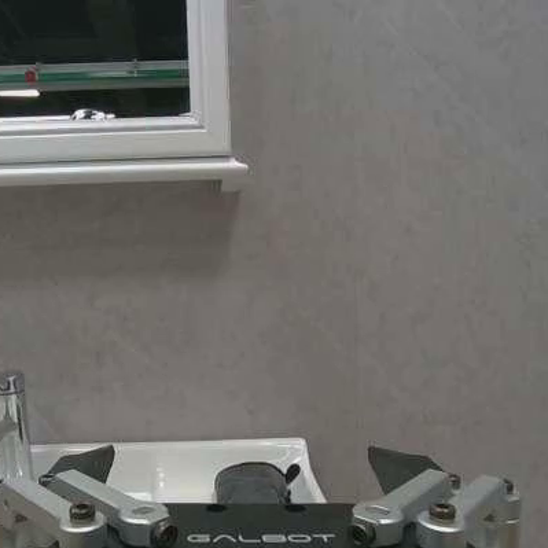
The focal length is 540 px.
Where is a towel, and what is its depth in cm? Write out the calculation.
Position in the image: (250, 481)
Edges: (214, 483), (290, 483)
Size in pixels = 290 − 214 = 76 px
Physical size ≈ 9.9 cm
Distance = focal length × physical size ÷ size in pixels = 540 × 9.9 ÷ 76 = 70.3 cm
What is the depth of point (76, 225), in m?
0.77
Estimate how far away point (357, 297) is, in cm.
79.2
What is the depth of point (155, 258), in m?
0.78
